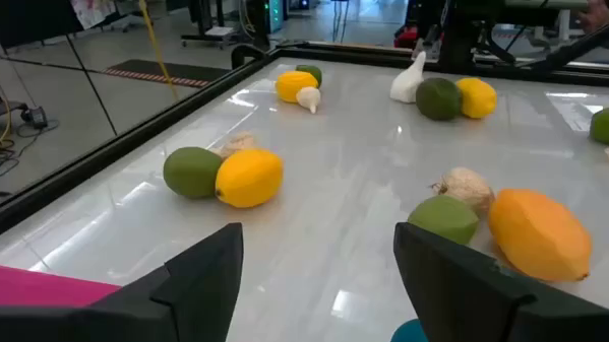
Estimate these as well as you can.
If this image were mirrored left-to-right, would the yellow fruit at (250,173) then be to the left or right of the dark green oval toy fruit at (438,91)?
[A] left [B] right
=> B
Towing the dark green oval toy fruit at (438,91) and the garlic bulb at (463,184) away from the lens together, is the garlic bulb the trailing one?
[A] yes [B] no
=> A
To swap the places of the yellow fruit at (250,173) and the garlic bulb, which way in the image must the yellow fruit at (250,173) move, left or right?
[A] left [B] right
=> B
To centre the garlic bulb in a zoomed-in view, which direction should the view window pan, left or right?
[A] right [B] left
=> A
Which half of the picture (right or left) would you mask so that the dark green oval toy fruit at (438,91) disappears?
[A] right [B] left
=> A
